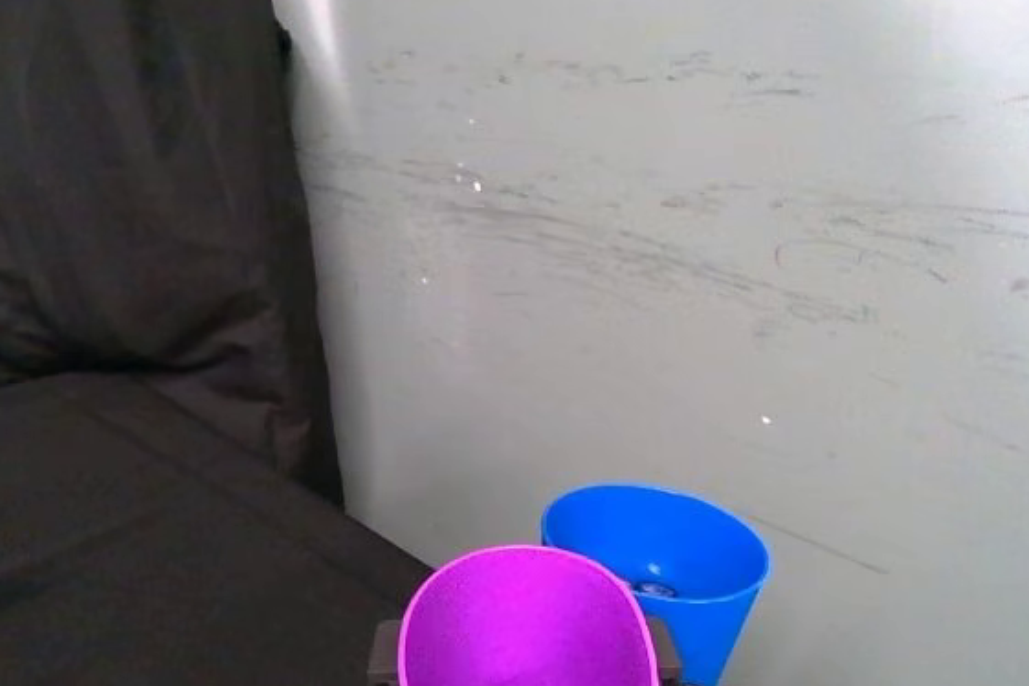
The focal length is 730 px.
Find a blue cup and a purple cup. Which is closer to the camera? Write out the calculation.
Blue cup: pixel (670, 562), depth ≈ 29.5 cm
Purple cup: pixel (523, 681), depth ≈ 17.2 cm
Comparison: 17.2 < 29.5
Answer: purple cup
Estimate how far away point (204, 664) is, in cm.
39.9
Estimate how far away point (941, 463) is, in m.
0.479
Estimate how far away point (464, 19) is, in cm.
64.7
